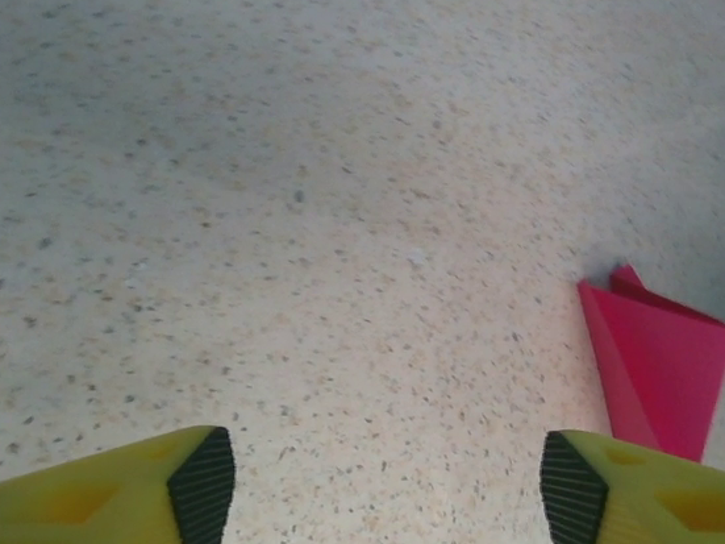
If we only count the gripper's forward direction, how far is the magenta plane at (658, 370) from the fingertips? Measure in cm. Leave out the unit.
14.6
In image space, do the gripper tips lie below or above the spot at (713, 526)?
above
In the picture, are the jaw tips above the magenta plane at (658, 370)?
no
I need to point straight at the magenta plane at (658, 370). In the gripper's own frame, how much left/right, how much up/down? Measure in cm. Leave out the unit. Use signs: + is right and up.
[+14.1, -9.7]
